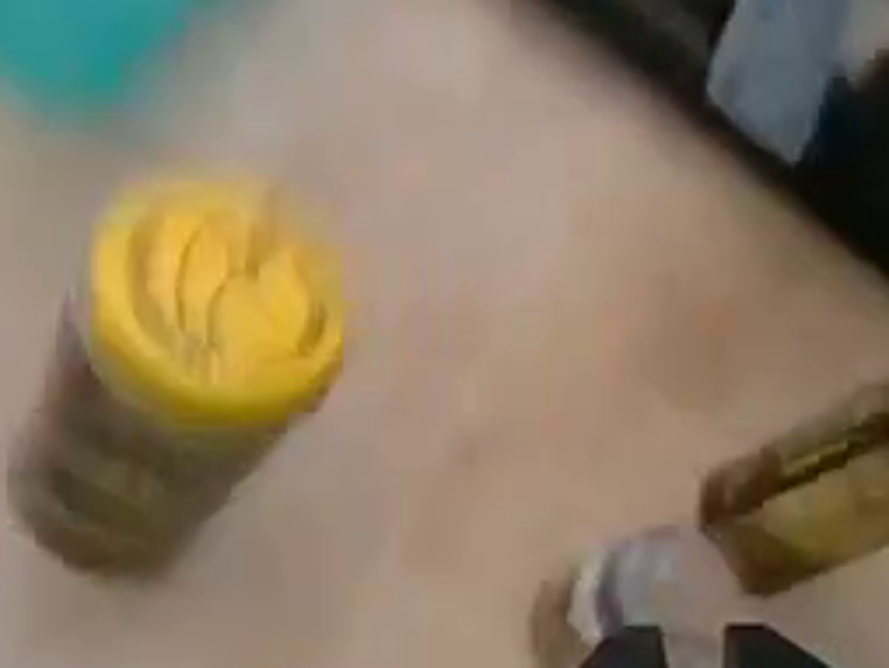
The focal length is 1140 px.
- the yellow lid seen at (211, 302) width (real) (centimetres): 4.7
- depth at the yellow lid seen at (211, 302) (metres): 0.209
